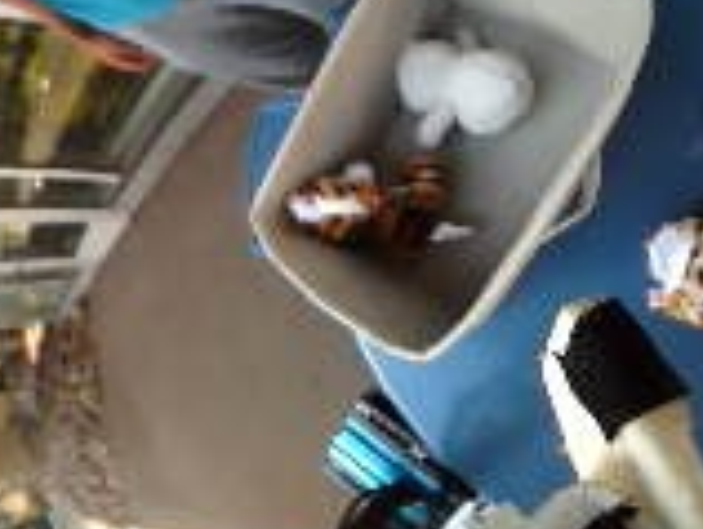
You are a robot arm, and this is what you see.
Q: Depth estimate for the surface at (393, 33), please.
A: That's 32.4cm.
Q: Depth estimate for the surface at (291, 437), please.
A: That's 158.3cm.
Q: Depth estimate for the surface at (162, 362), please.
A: That's 229.9cm.
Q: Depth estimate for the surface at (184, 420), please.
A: That's 217.6cm.
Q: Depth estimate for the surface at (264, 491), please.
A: That's 171.9cm.
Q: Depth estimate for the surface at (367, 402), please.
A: That's 50.2cm.
